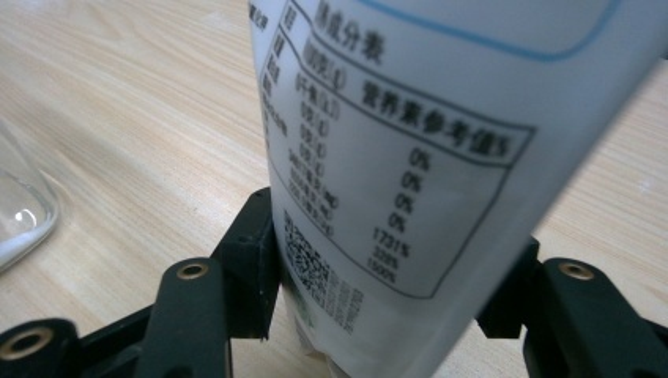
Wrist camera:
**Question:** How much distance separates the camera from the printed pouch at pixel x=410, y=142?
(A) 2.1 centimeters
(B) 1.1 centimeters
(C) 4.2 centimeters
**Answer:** C

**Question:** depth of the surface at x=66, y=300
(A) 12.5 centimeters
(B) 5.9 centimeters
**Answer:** A

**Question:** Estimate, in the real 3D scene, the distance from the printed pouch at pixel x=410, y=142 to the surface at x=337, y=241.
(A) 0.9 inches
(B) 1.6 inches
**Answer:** A

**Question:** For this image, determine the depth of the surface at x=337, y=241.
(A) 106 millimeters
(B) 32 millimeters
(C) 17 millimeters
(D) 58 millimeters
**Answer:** D

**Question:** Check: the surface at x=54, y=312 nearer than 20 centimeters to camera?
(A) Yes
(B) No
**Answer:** A

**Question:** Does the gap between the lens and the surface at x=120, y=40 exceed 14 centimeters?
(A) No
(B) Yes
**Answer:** B

